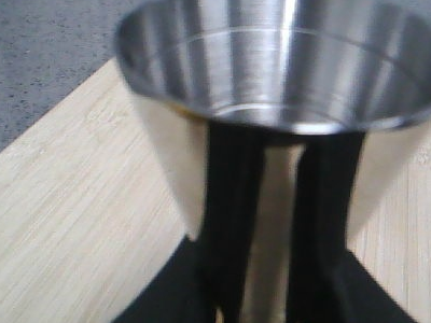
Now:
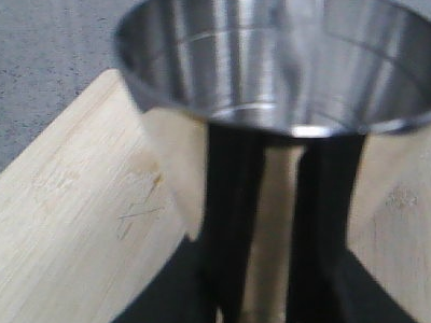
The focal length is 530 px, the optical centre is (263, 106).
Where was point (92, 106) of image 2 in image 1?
hidden
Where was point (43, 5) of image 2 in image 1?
out of view
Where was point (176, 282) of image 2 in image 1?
on the gripper
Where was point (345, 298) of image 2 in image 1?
on the gripper
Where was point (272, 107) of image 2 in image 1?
moved
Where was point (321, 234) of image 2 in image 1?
on the gripper
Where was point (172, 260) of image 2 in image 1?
on the gripper
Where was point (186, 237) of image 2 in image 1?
on the gripper
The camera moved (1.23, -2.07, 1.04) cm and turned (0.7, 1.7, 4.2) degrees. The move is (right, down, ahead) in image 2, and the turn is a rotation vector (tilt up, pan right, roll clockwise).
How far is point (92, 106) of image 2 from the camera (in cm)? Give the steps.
Same point in image 1: hidden, so can't triangulate
Depth: about 31.1 cm
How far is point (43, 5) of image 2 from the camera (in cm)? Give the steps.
Same point in image 1: out of view, so can't triangulate
Depth: about 48.4 cm
